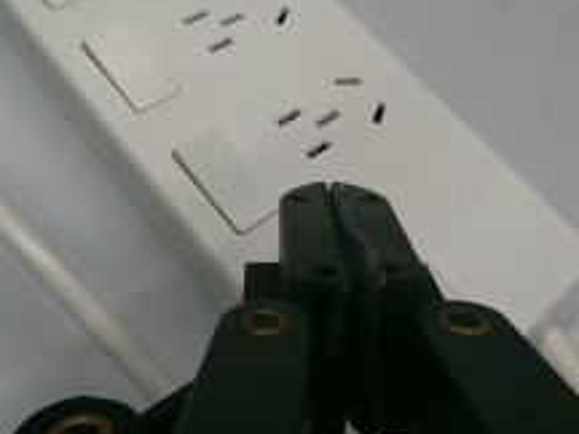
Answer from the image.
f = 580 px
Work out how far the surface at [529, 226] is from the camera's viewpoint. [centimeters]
15.5 cm
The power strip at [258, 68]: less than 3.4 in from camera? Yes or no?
no
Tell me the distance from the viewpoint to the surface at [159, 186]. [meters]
0.145 m
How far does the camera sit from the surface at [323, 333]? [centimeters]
8.1 cm
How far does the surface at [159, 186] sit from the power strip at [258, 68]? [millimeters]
47 mm
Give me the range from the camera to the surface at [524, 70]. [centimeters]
21.8 cm
